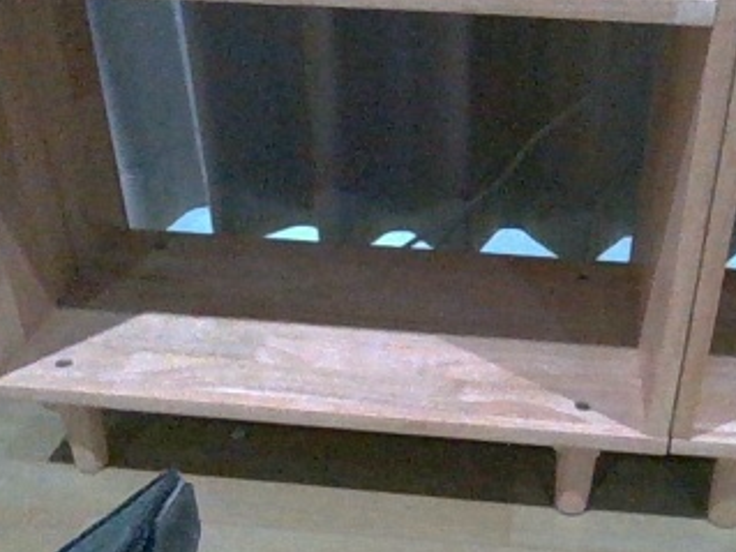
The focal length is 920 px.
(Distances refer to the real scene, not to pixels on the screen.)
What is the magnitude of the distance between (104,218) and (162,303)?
0.396 feet

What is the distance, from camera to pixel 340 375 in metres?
0.836

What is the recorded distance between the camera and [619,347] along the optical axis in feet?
2.758

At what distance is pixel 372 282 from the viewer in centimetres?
94.6

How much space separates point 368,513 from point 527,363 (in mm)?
195

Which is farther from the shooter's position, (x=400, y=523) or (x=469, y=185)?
(x=469, y=185)

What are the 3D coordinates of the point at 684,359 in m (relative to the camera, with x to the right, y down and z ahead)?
(0.250, 0.065, 0.702)

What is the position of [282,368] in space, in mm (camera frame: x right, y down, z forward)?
(-75, 84, 848)

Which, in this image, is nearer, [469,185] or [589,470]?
[589,470]

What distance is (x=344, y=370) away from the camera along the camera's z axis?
84.2 centimetres

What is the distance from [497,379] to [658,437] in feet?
0.500

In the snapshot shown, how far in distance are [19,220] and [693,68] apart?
0.585 m

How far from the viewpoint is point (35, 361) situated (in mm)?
870

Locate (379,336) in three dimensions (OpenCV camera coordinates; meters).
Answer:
(0.013, 0.057, 0.878)

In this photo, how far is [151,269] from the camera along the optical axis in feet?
3.212

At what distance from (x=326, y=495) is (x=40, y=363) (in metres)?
0.284

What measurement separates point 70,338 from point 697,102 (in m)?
0.605

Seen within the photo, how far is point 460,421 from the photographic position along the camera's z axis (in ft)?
2.565

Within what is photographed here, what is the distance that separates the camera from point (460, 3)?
562mm

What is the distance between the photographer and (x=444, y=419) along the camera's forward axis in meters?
0.786
